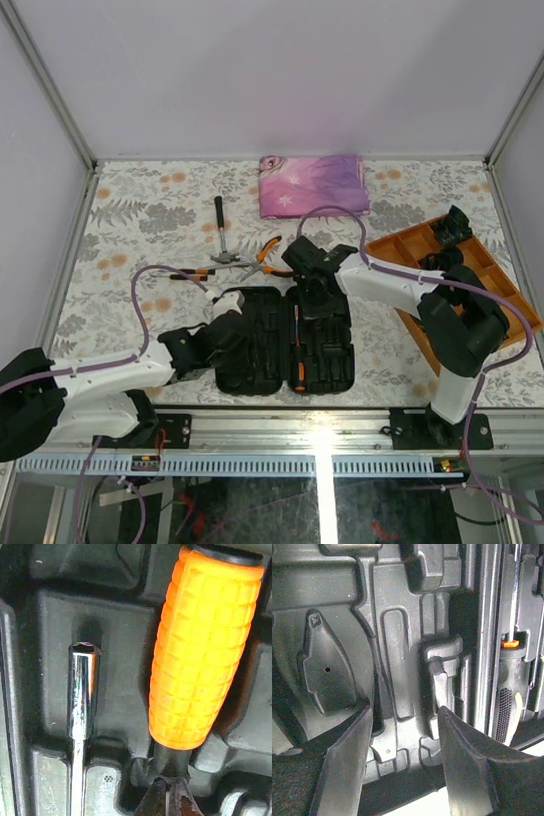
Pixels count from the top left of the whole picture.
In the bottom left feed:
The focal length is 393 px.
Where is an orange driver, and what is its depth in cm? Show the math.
Location: (207, 644)
Edges: (153, 649), (236, 671)
Size in pixels = √((236 − 153)² + (671 − 649)²) = 86 px
Actual size ≈ 2.3 cm
Distance = focal length × actual size / size in pixels = 393 × 2.3 / 86 = 10.5 cm
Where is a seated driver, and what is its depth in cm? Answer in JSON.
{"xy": [81, 723], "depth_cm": 12.8}
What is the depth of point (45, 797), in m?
0.146
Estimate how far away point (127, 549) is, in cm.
10.7
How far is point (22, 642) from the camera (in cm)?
10.8
